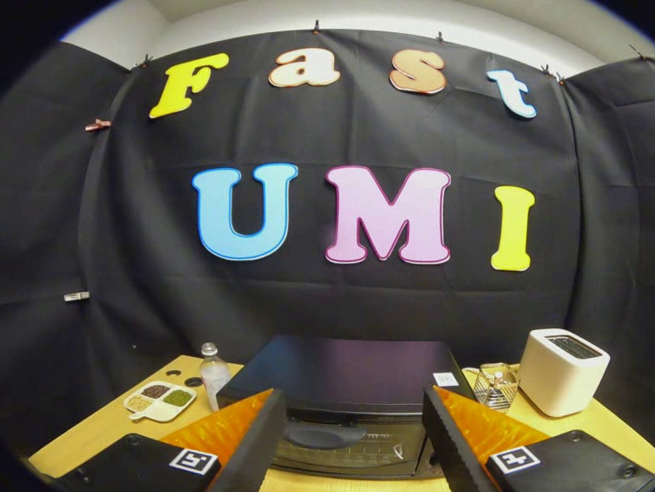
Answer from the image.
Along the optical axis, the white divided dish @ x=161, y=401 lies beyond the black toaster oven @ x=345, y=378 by 12.0 centimeters.
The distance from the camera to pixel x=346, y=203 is 81.5 centimeters.
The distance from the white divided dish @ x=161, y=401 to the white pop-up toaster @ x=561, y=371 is 84.7 centimeters.
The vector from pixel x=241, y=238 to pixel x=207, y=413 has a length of 55.6 centimeters.
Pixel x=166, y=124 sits 82.8 centimeters from the camera.
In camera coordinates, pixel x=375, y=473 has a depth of 26.5 centimeters.
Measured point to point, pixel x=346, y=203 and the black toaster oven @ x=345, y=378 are 58.5 centimeters apart.
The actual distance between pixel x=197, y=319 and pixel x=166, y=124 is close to 79.3 centimeters.
